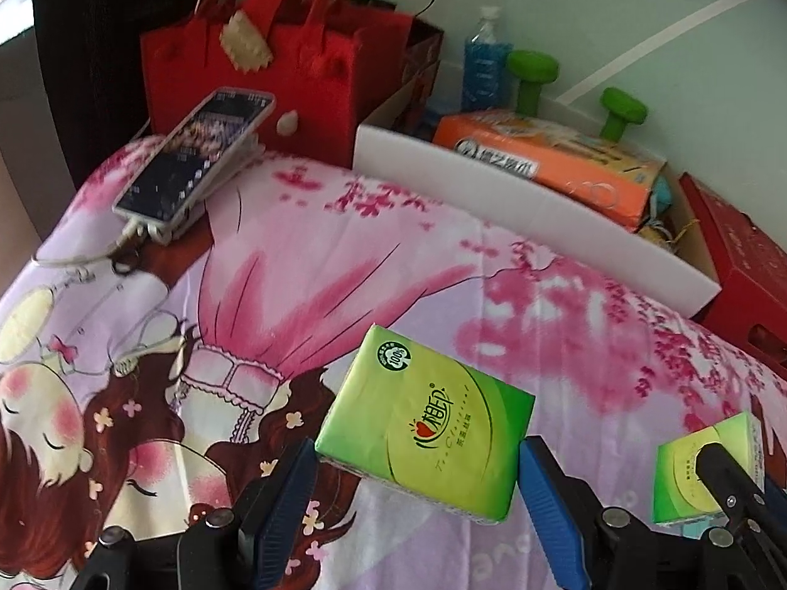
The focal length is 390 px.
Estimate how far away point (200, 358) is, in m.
0.207
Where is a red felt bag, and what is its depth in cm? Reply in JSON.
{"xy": [333, 69], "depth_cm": 27.1}
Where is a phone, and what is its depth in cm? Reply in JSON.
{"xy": [183, 171], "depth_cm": 24.7}
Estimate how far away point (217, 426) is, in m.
0.190
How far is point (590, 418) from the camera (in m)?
0.245
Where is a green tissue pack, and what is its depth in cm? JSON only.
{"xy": [416, 420], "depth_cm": 11.6}
